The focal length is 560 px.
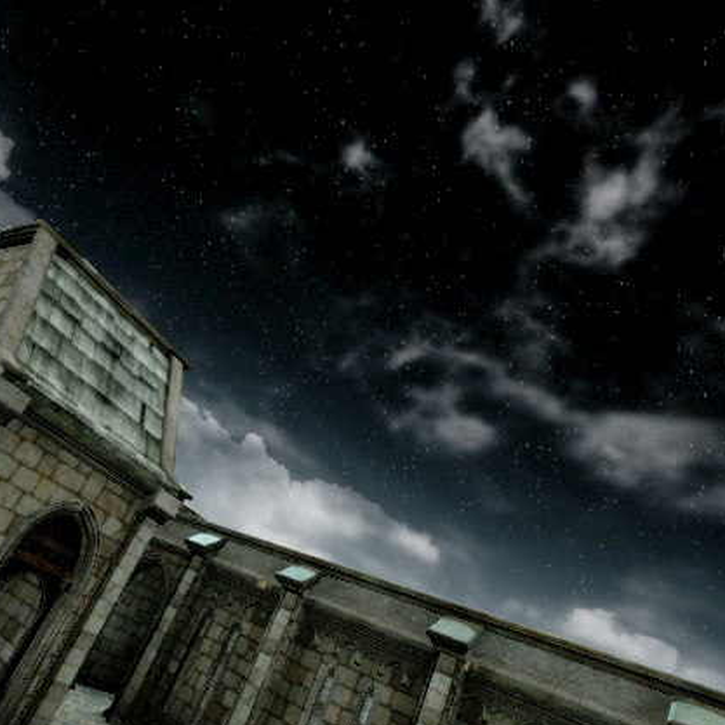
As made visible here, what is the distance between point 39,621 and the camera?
8546 millimetres

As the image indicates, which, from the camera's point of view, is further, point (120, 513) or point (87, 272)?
point (87, 272)

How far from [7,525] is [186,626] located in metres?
6.55

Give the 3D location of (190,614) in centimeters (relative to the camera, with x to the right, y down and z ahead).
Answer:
(-438, 643, 1309)

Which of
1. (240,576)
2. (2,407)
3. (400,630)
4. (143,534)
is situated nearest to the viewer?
(2,407)

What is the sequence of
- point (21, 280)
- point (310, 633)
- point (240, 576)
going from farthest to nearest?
point (240, 576) → point (310, 633) → point (21, 280)

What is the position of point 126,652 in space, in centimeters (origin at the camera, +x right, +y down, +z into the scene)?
(-711, 876, 1514)

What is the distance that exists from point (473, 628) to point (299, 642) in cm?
386

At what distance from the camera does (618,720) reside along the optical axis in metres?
8.75

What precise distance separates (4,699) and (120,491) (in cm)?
385

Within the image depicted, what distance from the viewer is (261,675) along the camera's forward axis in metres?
11.1

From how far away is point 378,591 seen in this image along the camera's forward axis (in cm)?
1156

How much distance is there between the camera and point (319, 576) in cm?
1216

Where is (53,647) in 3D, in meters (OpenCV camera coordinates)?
(-5.39, 4.98, 8.61)

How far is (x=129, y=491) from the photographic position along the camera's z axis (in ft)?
32.4

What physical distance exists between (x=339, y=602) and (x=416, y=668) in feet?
6.97

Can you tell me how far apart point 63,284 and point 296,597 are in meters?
8.28

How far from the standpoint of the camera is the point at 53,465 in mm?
8598

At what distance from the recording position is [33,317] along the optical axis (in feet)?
30.6

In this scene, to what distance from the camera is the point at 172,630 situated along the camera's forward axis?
1261 centimetres

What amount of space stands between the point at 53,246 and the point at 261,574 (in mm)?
8668

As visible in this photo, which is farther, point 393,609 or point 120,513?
point 393,609

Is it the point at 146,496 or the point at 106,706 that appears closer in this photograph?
the point at 146,496
